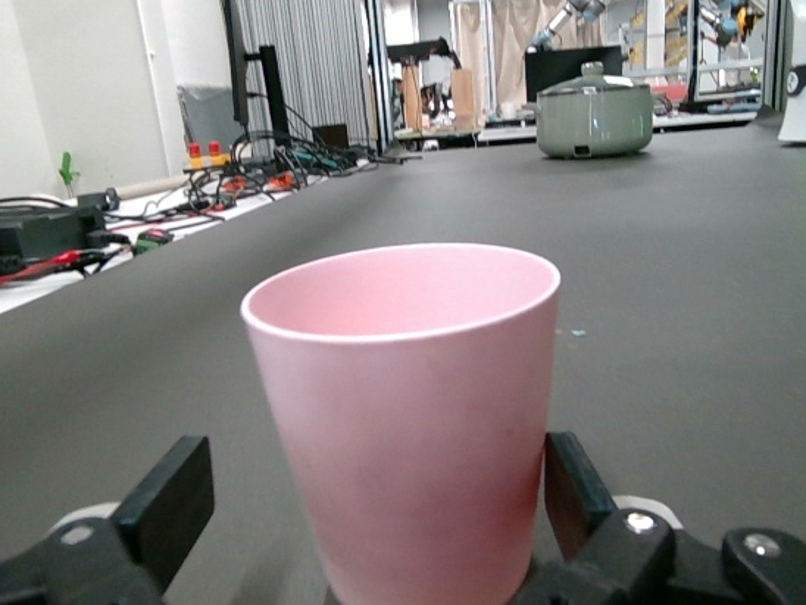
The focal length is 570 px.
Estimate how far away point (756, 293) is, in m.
0.337
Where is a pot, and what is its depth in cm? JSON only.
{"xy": [591, 115], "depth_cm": 115.8}
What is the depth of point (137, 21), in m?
2.498
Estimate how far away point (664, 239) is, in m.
0.482
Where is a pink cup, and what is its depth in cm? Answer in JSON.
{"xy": [405, 358], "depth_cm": 10.3}
